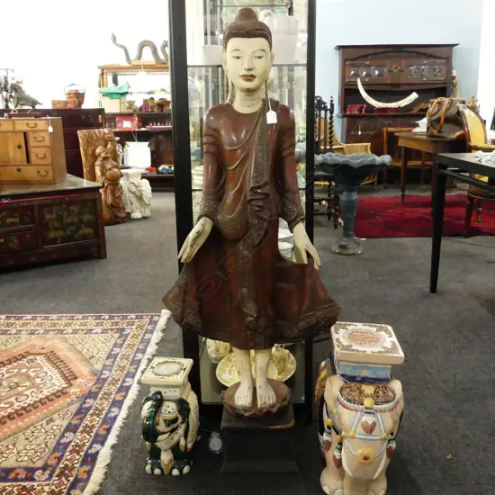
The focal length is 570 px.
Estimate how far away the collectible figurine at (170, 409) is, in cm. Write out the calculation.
Edges: (169, 357), (169, 475)
Physical size ≈ 33.7 cm
Apparent size = 475 − 357 = 118 px
Depth = focal length × physical size / apparent size = 570 × 33.7 / 118 = 162.8 cm
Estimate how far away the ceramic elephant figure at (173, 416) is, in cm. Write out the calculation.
Edges: (169, 357), (169, 475)
Physical size ≈ 34.0 cm
Apparent size = 475 − 357 = 118 px
Depth = focal length × physical size / apparent size = 570 × 34.0 / 118 = 164.2 cm
